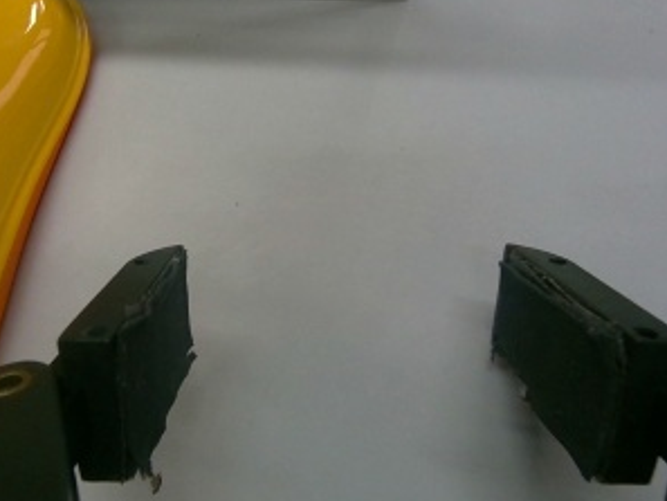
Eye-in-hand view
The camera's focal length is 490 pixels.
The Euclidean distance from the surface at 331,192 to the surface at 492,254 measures 46mm.
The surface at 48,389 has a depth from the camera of 61mm.
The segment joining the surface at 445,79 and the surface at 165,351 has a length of 123mm.
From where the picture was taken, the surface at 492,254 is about 125mm away.
